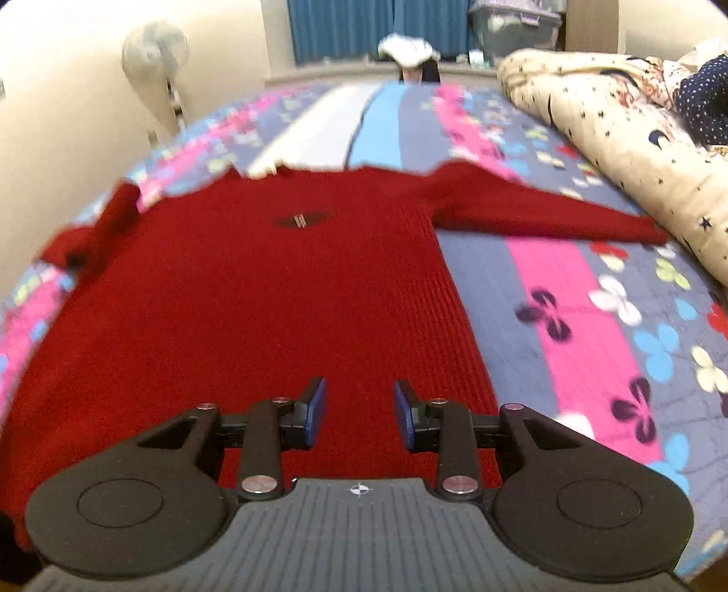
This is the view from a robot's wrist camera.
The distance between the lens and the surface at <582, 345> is 10.3 inches.
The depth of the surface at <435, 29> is 73.0 inches.
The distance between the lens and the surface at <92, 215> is 22.4 inches.
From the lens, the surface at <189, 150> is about 31.2 inches away.
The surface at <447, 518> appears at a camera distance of 1.9 inches.
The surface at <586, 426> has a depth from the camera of 8.3 inches.
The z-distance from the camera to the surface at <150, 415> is 8.7 inches.
